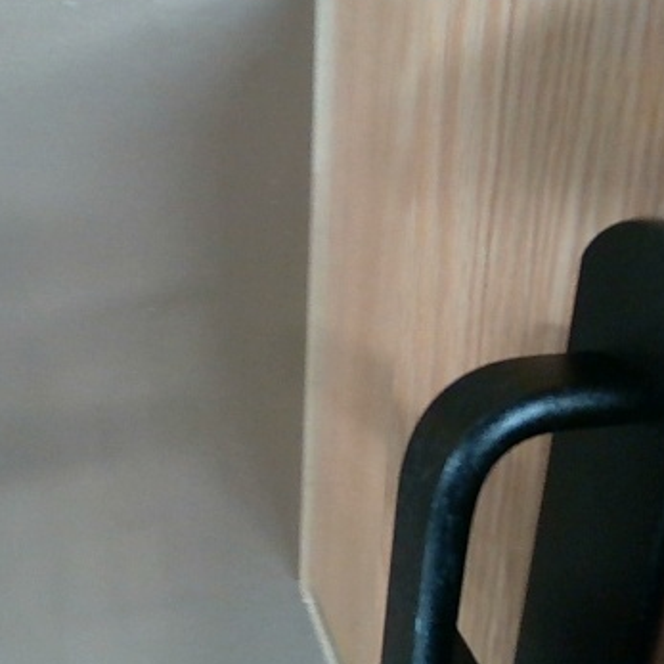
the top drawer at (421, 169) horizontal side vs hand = right
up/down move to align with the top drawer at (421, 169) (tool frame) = 95 millimeters up
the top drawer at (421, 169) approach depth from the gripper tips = 66 millimeters
